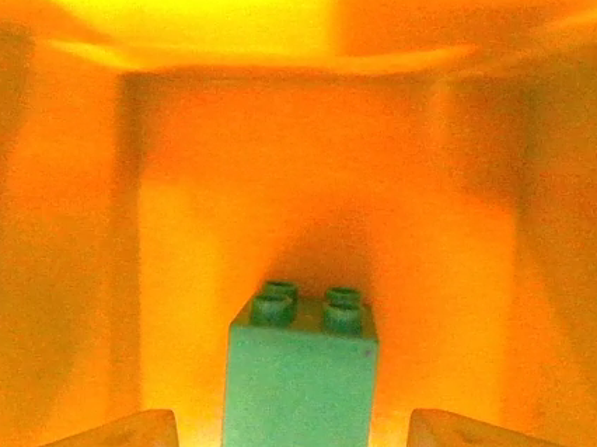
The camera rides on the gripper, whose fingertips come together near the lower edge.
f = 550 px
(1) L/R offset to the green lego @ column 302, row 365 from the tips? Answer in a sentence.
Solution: Measured sideways from the fingers, the position of the green lego @ column 302, row 365 is 0.2 cm right.
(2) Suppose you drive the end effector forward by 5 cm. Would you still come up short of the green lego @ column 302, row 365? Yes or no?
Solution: No
